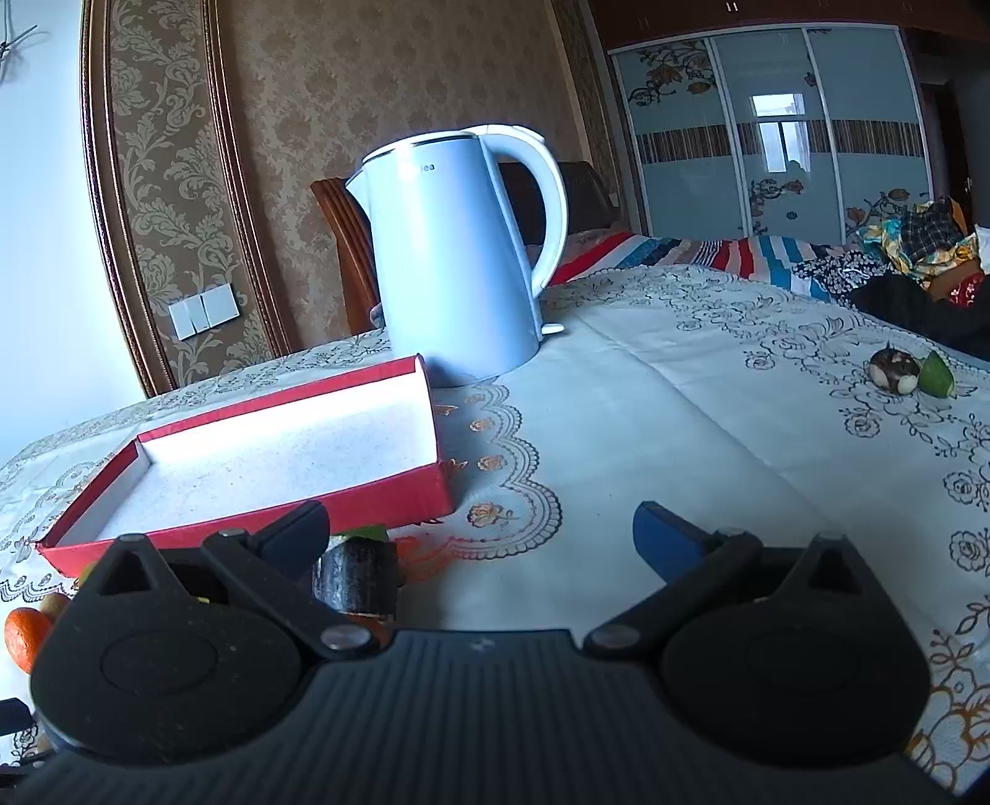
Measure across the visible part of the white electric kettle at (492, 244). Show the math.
Real span ~ 19.0 cm
Endpoints: (376, 277), (567, 224)
Span in pixels = sqrt((567 - 376)**2 + (277 - 224)**2) = 198 px
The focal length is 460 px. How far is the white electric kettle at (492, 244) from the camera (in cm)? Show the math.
Depth = focal length * real span / span in pixels = 460 * 19.0 / 198 = 44.1 cm
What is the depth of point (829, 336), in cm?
33.5
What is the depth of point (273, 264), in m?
1.141
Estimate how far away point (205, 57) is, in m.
0.811
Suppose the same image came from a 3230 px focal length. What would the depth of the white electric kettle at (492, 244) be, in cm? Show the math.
Depth = focal length * real span / span in pixels = 3230 * 19.0 / 198 = 309.9 cm
